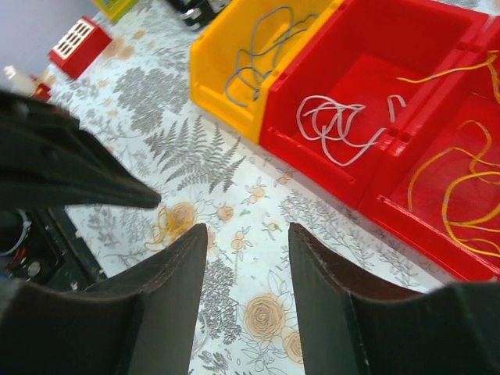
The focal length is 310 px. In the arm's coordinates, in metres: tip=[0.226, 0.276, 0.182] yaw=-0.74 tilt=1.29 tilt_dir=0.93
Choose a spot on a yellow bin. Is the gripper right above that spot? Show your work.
Yellow bin: at (212, 66)
Where the gripper would land: (308, 275)
Offset right in the picture: about -0.086 m
Offset up in the picture: about 0.238 m
Picture right, in the arm's axes = (cos(yaw), sin(yaw)) = (cos(-0.74), sin(-0.74)) = (0.738, -0.674)
Picture up, in the arm's axes = (-sin(yaw), cos(yaw)) = (0.674, 0.738)
Move = offset right * picture right + offset up * picture up = -0.086 * (0.738, -0.674) + 0.238 * (0.674, 0.738) = (0.097, 0.234) m
Target = tip + move = (0.226, 0.276) + (0.097, 0.234) = (0.323, 0.510) m
Length of the move = sqrt(0.097^2 + 0.234^2) = 0.253 m
Lined up (within 0.02 m)? 0.253 >= 0.02, so no
